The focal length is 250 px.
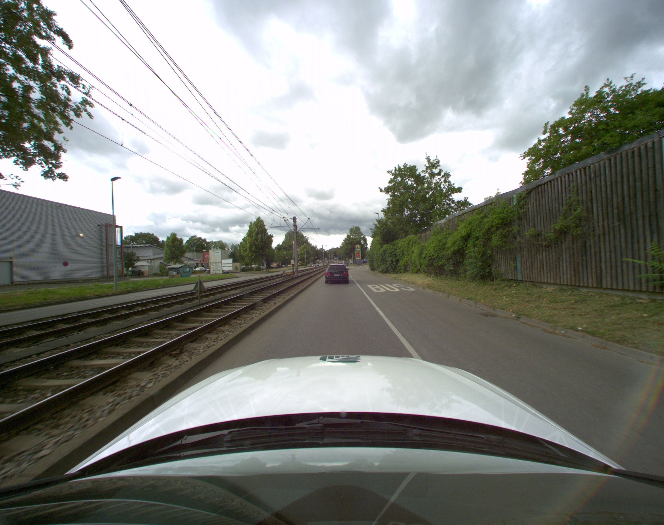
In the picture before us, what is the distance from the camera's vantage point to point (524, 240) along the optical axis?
807cm

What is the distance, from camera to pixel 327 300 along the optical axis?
33.5 ft

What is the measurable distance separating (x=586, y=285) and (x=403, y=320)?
4.92 meters

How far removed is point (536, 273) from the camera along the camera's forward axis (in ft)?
25.9

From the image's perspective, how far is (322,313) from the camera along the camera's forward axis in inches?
298

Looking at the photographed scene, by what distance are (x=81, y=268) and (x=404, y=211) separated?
40214mm

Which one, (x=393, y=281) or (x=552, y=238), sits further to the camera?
(x=393, y=281)

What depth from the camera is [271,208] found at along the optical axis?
972 inches

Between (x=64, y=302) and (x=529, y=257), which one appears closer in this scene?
(x=529, y=257)

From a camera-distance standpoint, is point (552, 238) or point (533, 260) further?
point (533, 260)

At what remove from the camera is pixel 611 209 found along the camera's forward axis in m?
5.69

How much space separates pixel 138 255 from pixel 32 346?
250 ft

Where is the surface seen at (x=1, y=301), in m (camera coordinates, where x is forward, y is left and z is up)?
(12.54, 16.91, -1.99)

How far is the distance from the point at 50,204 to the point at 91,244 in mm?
6215

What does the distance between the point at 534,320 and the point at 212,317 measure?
27.6ft

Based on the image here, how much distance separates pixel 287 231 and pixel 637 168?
3021 cm

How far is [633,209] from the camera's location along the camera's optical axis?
17.3 feet

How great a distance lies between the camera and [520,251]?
8.51 metres

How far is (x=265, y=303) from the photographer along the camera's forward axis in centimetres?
917

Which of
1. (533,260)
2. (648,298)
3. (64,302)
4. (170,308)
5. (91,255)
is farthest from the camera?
(91,255)

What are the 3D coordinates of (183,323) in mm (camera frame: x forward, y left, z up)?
(6702, 4147, -1667)

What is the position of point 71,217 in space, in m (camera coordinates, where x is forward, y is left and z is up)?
(30.34, 32.35, 5.24)

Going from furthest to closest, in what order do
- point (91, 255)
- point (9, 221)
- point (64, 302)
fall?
1. point (91, 255)
2. point (9, 221)
3. point (64, 302)
